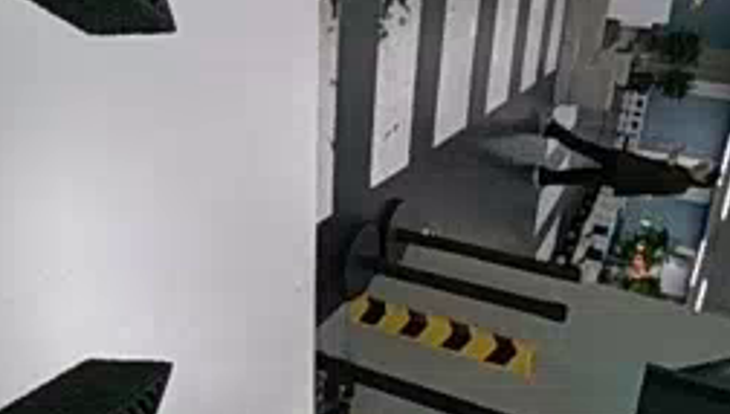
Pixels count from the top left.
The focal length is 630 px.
- camera-to-pixel (488, 328) distance: 2.67 m
- lens-to-pixel (322, 73) distance: 2.12 m
- pixel (479, 201) behind pixel (444, 270) (depth): 1.26 m
- line length pixel (444, 270) to pixel (322, 73): 1.44 m
- distance pixel (267, 134) to pixel (728, 157): 14.46 m
- pixel (722, 192) camera depth: 12.00 m
- depth of pixel (267, 134): 0.57 m
- distance camera to pixel (728, 157): 12.75 m
